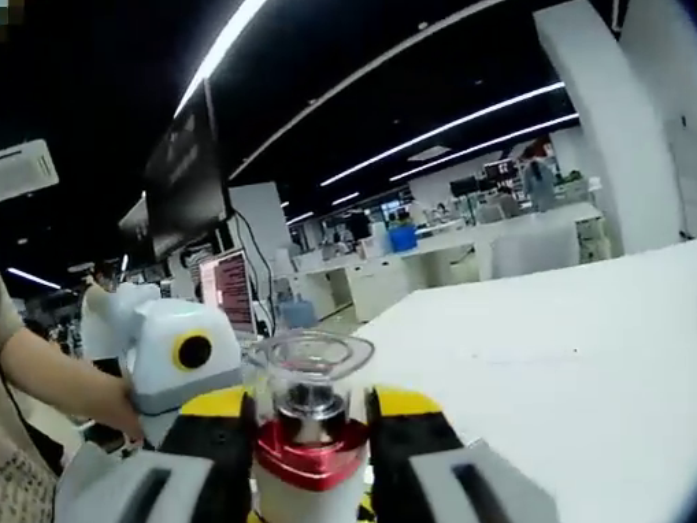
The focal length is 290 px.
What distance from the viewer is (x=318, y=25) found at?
1.772m

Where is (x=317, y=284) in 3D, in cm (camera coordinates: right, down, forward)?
(-44.7, 32.3, 408.8)

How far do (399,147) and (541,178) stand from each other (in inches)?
99.73

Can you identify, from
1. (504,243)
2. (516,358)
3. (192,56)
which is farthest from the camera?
(192,56)

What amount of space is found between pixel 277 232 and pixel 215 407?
5082 millimetres

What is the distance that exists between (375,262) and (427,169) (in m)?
3.260

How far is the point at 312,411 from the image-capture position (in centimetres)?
8.4

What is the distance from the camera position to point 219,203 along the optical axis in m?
0.534

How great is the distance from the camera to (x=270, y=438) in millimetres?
82

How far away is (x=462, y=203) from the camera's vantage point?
4.724 metres

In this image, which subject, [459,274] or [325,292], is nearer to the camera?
[459,274]

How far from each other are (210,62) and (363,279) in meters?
2.596

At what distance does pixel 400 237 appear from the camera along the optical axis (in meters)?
3.122

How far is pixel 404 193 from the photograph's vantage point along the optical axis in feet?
17.893

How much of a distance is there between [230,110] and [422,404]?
3.358 m

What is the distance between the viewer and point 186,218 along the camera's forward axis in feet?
2.117

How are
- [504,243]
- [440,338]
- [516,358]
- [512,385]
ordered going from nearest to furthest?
[512,385] < [516,358] < [440,338] < [504,243]

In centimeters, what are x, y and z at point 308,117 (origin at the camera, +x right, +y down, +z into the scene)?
(-48.3, -192.6, 346.8)

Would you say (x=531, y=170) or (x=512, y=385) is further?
(x=531, y=170)

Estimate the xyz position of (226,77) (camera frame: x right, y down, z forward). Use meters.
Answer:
(-1.077, -1.734, 2.107)

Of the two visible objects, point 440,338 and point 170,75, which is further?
point 170,75

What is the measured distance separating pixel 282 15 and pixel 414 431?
2473 mm

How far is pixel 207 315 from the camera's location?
0.152 m
